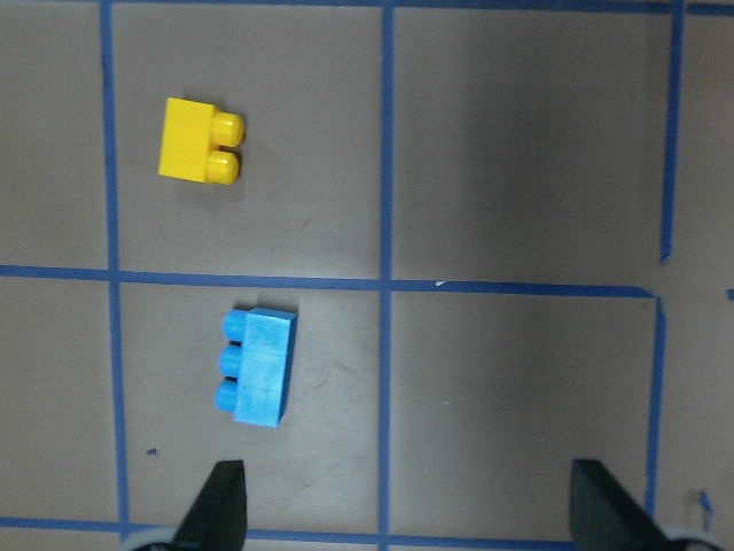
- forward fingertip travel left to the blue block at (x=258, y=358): 28 centimeters.
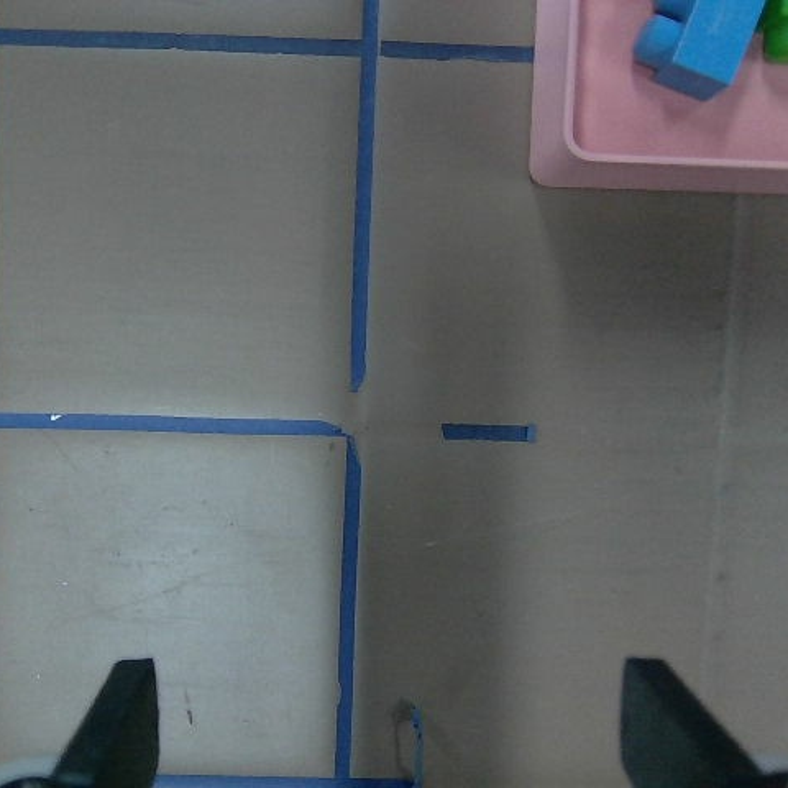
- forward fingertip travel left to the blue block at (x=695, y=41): 31 centimeters.
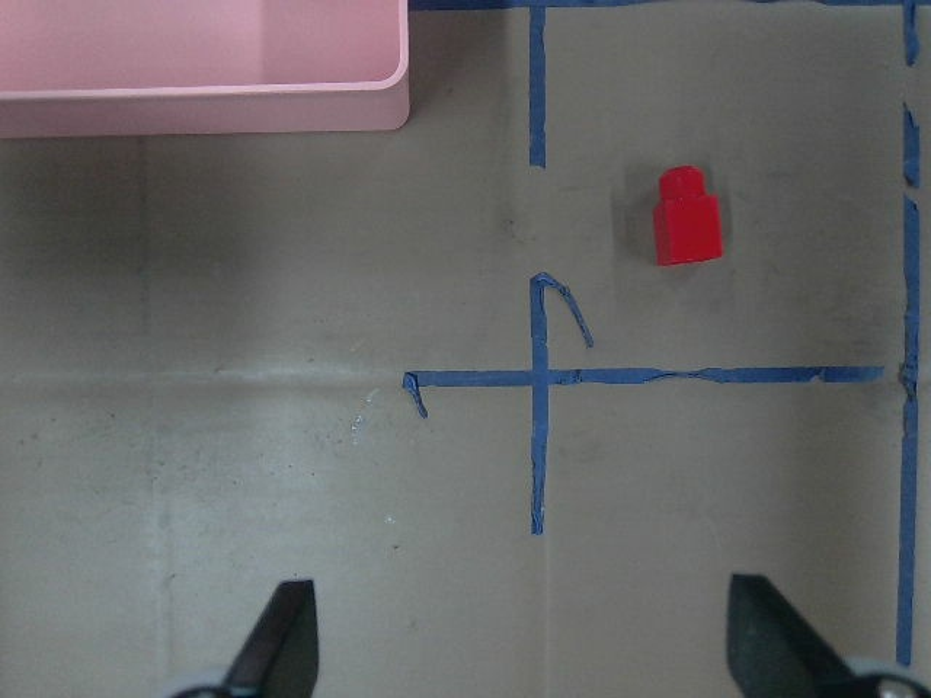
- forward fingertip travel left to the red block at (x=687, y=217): 25 centimeters.
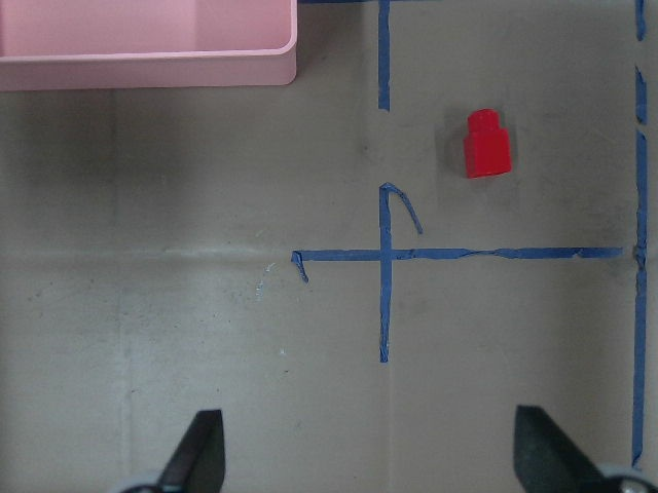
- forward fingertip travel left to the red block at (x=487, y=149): 27 centimeters.
